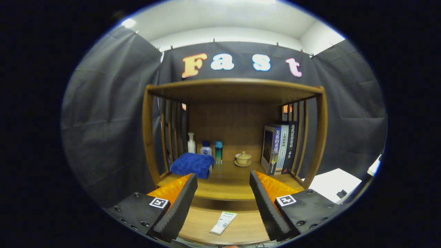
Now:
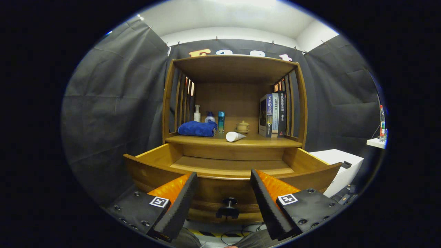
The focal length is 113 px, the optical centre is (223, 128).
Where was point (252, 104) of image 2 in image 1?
[255, 128]
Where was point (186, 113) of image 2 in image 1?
[178, 146]
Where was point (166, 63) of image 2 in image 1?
[159, 72]
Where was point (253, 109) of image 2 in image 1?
[256, 134]
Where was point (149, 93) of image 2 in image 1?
[140, 110]
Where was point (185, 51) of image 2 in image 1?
[179, 57]
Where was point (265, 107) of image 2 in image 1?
[271, 142]
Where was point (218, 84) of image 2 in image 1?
[214, 106]
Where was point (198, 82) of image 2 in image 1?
[191, 104]
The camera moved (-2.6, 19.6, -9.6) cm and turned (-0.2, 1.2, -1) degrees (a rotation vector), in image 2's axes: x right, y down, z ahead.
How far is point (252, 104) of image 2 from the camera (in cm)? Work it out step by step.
In image 1: (255, 128)
Lens distortion: too large to triangulate
Estimated depth ≈ 71.6 cm
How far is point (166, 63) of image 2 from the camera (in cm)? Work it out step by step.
In image 1: (159, 72)
Lens distortion: too large to triangulate
Estimated depth ≈ 111.5 cm
